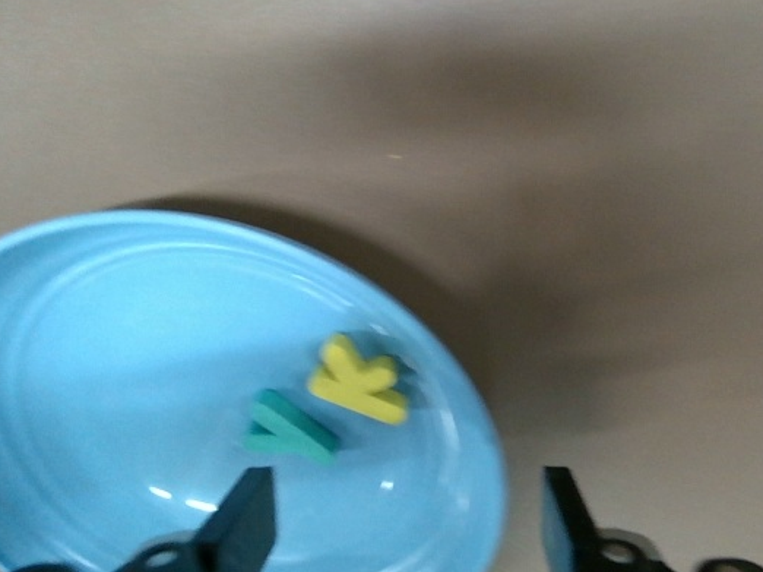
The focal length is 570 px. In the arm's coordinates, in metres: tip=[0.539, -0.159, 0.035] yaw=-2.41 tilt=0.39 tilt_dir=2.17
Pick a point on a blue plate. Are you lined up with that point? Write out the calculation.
Blue plate: at (104, 354)
Where the gripper would land: (418, 419)
Offset right in the image ≈ -0.105 m
Offset up in the image ≈ 0.022 m
Image right, in the arm's axes = (cos(yaw), sin(yaw)) = (cos(-2.41), sin(-2.41)) = (-0.744, -0.668)
Image up, in the arm's axes = (-sin(yaw), cos(yaw)) = (0.668, -0.744)
Move = offset right × image right + offset up × image up = -0.105 × (-0.744, -0.668) + 0.022 × (0.668, -0.744) = (0.093, 0.054) m
Goal = tip + move = (0.539, -0.159) + (0.093, 0.054) = (0.632, -0.105) m
Distance to move = √(0.093² + 0.054²) = 0.108 m
Lined up (within 0.02 m)? 0.108 ≥ 0.02, so no
